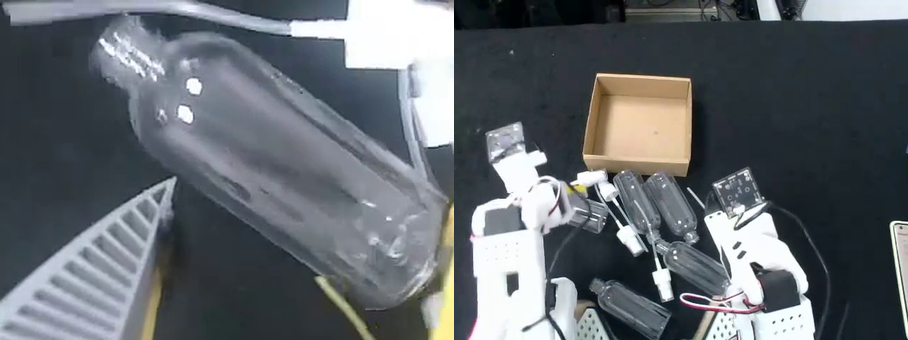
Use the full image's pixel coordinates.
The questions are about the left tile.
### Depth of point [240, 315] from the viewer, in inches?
It's 8.7in away.

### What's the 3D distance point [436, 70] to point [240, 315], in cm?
About 11.2cm, straight-line.

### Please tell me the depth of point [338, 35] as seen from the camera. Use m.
0.214m, roughly.

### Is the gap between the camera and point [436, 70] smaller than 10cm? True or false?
False

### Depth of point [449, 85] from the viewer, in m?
Looks like 0.196m.

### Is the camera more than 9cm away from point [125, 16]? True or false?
True

